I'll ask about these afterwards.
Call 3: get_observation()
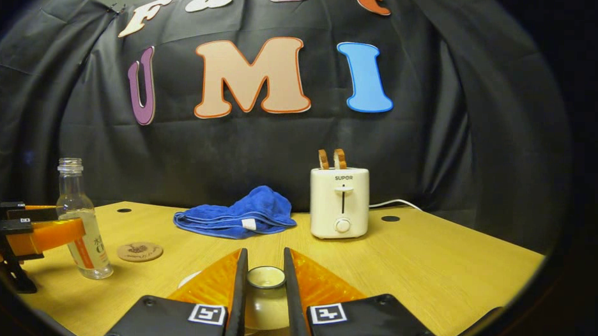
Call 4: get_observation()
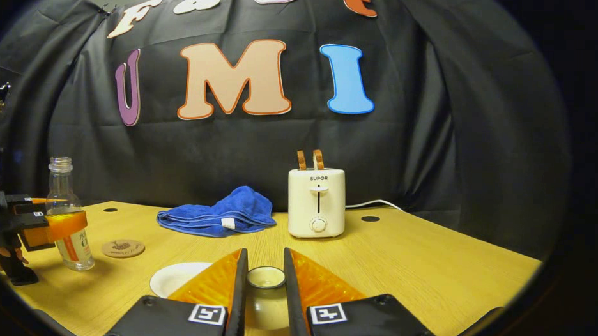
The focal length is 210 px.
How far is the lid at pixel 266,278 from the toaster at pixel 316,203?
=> 33.9 centimeters
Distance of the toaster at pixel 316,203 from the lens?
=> 45.4 centimeters
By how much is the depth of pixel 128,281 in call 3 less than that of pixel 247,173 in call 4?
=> 50.6 centimeters
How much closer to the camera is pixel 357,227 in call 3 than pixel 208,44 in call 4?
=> 13.1 centimeters
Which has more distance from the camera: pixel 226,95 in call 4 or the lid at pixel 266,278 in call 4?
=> pixel 226,95 in call 4
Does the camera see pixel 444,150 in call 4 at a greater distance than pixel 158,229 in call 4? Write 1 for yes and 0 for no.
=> 1
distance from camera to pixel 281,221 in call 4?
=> 62.8 centimeters
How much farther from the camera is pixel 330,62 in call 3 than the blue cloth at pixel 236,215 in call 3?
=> 10.3 centimeters
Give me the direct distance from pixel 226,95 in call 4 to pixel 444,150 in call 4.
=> 80.3 centimeters
